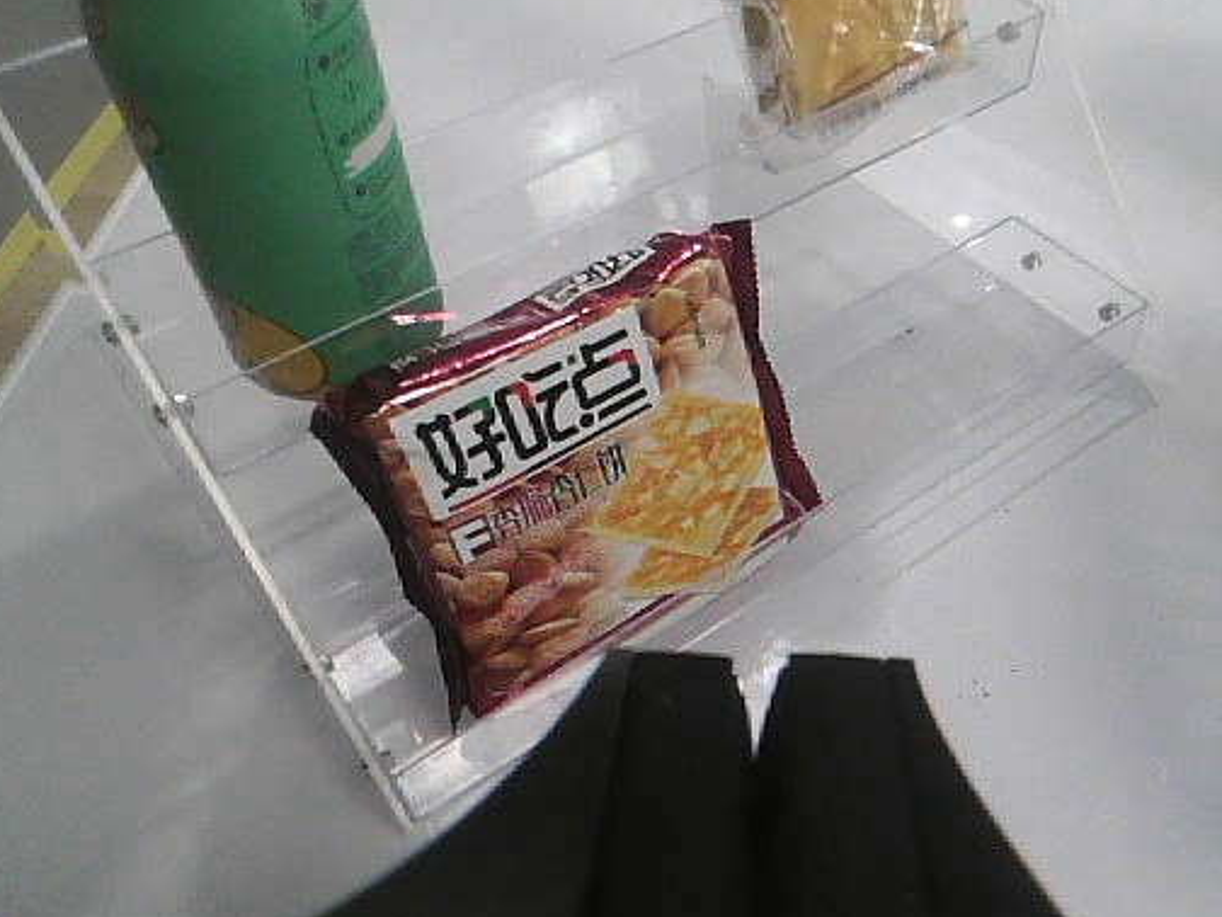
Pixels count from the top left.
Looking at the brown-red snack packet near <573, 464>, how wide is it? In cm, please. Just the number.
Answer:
13.7
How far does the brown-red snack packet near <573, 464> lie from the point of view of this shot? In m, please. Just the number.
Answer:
0.359
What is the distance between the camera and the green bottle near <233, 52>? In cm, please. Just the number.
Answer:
28.1
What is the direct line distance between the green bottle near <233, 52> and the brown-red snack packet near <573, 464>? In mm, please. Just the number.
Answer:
141
